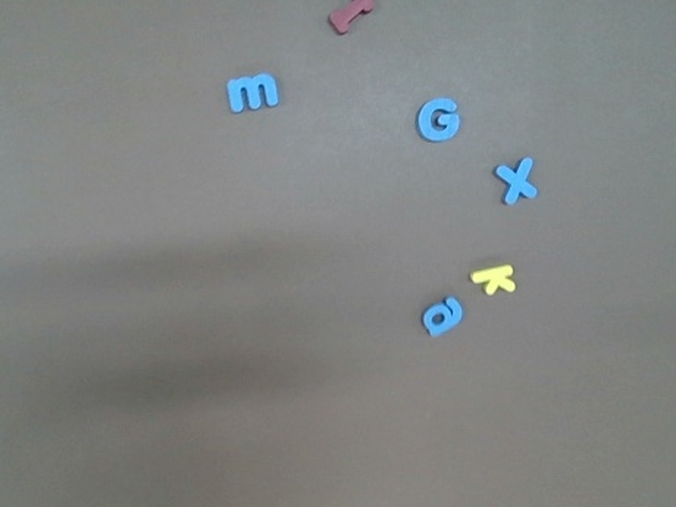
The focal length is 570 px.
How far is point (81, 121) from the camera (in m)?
0.444
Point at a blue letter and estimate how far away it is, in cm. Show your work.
Position in the image: (252, 85)
Edge pixels: (228, 97), (277, 88)
Size in the image = sqrt((277 - 228)^2 + (97 - 88)^2) = 50 px
Actual size: about 3.8 cm
Distance from the camera = focal length * actual size / size in the image = 570 * 3.8 / 50 = 43.3 cm
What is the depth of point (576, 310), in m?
0.481
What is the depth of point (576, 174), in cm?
45.3
